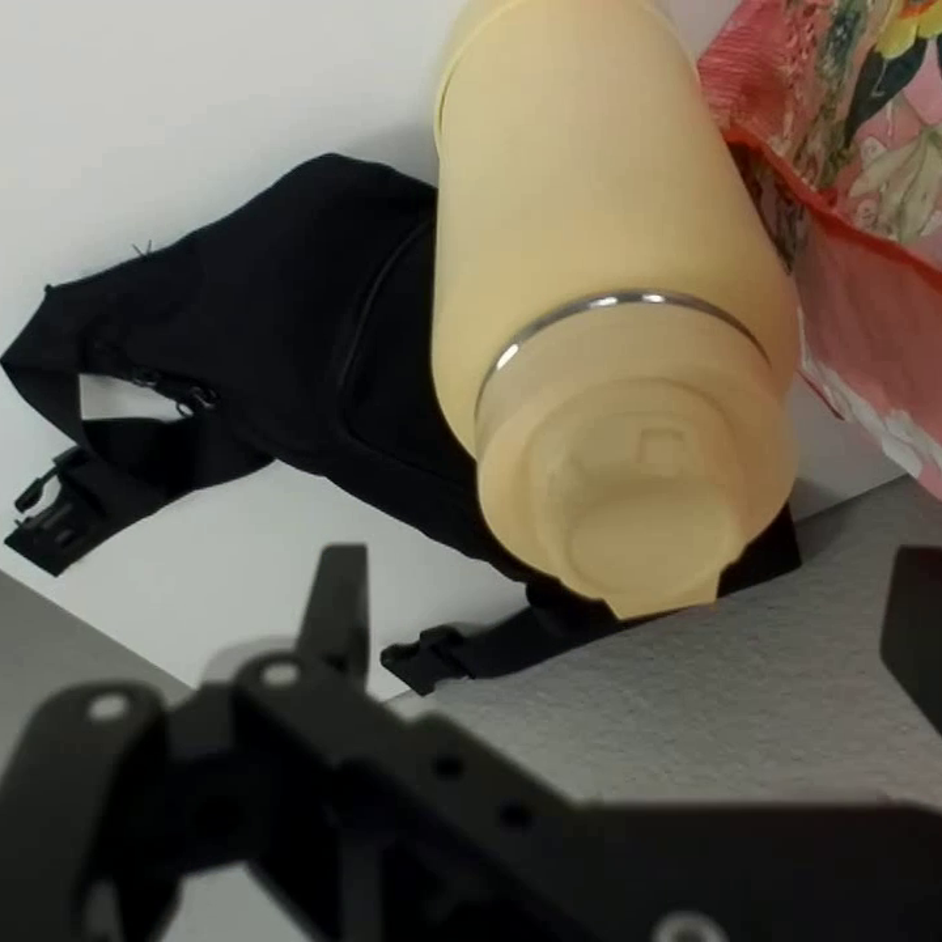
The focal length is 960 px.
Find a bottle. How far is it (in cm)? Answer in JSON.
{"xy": [614, 329], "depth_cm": 19.7}
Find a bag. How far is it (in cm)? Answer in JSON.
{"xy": [264, 318], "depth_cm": 39.4}
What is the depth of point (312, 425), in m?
0.42
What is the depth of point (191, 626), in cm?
62.6
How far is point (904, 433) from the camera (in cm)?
32.6
